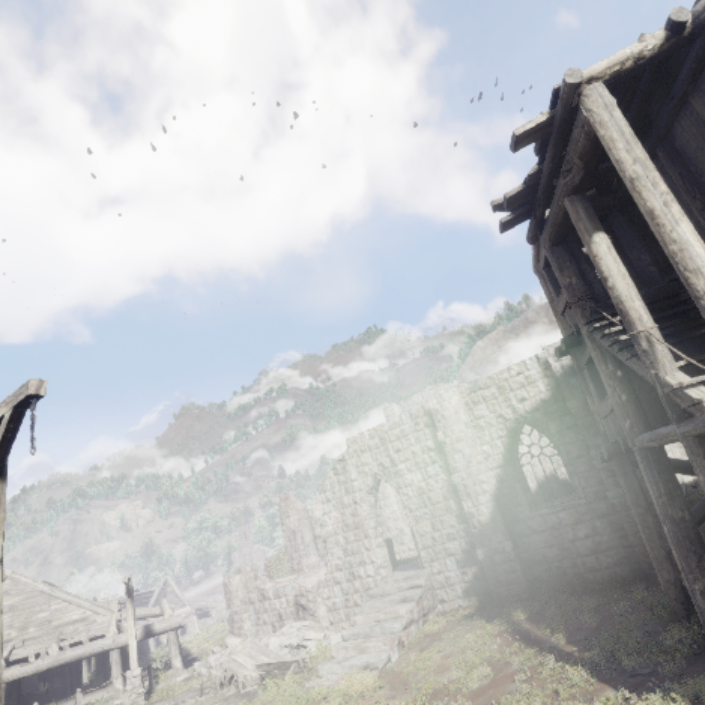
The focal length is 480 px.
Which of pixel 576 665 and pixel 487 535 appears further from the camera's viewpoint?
pixel 487 535

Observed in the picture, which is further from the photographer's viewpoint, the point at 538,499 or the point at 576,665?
the point at 538,499

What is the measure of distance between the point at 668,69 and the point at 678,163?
1697 millimetres

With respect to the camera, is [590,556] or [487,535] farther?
[487,535]

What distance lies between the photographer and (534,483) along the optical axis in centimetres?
2214

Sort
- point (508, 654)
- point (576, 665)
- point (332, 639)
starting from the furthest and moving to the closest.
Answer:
point (332, 639), point (508, 654), point (576, 665)

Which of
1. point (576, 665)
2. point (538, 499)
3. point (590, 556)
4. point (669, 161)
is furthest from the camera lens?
point (538, 499)

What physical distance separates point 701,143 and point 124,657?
29.6 m

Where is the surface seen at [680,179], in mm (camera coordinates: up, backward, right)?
(3349, -8948, 6335)

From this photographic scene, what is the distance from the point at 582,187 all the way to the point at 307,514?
25.3 m

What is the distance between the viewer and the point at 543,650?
12606mm

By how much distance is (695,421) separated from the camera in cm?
718

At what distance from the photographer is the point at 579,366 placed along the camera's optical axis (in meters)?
12.6

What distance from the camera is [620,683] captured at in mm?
9725

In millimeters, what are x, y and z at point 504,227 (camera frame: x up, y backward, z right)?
(2986, -11190, 3625)

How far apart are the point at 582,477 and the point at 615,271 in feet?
31.8

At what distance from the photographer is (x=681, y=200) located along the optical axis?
934cm

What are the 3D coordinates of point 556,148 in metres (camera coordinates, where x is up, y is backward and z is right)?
(3.83, -8.69, 3.83)

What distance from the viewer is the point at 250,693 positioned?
1666cm

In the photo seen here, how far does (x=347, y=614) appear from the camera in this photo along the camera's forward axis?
2087 cm

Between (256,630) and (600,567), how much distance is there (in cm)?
1642

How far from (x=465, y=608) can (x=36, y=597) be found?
20.4 meters

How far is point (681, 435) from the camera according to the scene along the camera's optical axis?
25.2 feet
